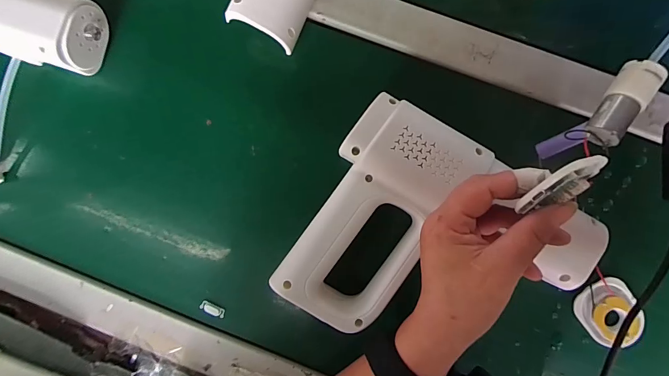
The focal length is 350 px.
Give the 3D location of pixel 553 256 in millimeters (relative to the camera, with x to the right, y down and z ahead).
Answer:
(168, 53, 267)

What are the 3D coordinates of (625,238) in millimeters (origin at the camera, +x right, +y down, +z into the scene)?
(259, 45, 309)

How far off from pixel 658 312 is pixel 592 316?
0.331 feet

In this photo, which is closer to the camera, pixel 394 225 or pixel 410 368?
pixel 410 368

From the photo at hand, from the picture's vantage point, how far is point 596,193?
1.037 feet

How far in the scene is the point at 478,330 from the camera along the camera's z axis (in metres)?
0.220

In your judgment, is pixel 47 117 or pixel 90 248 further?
pixel 47 117

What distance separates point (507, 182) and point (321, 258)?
0.466 feet

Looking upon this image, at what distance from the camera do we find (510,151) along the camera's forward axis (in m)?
0.339

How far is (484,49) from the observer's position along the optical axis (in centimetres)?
31.4

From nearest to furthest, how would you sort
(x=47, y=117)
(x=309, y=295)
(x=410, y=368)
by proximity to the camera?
1. (x=410, y=368)
2. (x=309, y=295)
3. (x=47, y=117)

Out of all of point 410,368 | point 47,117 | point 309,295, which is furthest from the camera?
point 47,117

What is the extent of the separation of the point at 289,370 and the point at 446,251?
0.197m

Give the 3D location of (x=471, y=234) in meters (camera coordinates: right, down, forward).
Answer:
(0.087, 0.030, 0.220)

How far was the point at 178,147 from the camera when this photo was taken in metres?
0.372

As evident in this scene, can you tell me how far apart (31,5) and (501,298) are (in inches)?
16.16

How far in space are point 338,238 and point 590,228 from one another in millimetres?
193

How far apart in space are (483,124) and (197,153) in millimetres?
297

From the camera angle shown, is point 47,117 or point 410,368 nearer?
point 410,368

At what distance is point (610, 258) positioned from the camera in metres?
0.307

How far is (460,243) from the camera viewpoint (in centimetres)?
21.6

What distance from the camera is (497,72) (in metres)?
0.315

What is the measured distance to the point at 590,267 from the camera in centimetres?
25.9
